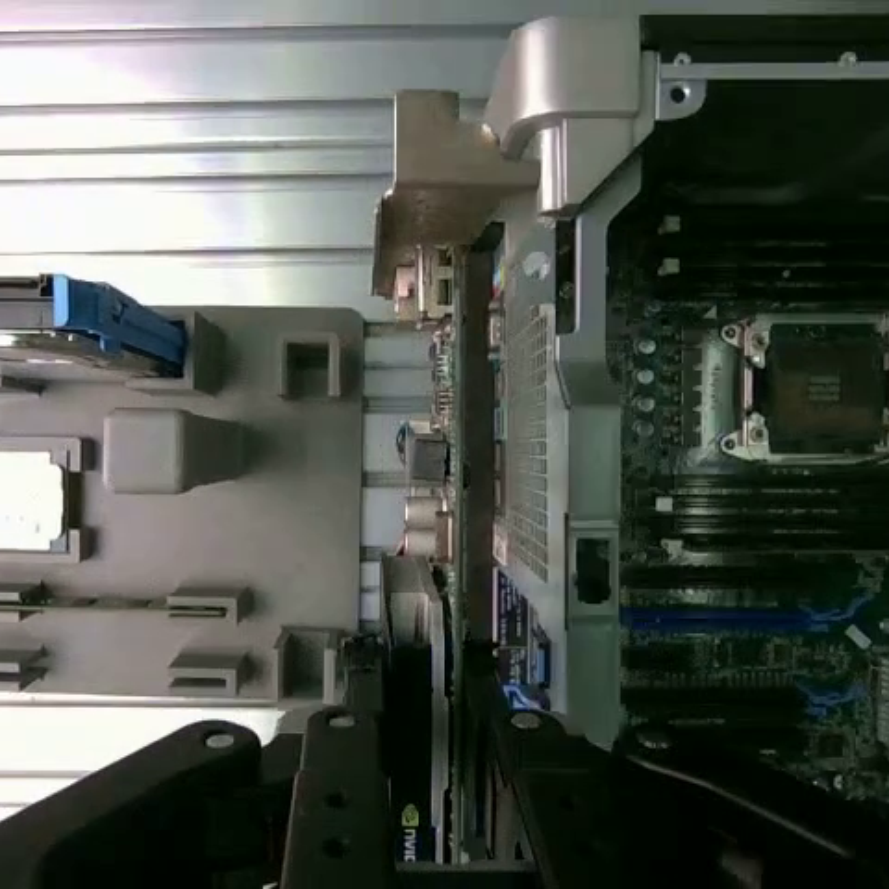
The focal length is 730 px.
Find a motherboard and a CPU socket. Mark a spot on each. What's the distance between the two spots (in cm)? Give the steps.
Motherboard: at (791, 347), depth ~ 36.3 cm
CPU socket: at (823, 388), depth ~ 36.2 cm
Difference across the image ~ 2.6 cm
Depth difference = 36.3 - 36.2 = 0.1 cm
Total distance = sqrt(difference across the image**2 + depth difference**2) = sqrt(2.6**2 + 0.1**2) = 2.6 cm
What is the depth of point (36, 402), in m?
0.38
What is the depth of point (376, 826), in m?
0.08
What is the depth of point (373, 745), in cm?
10.1
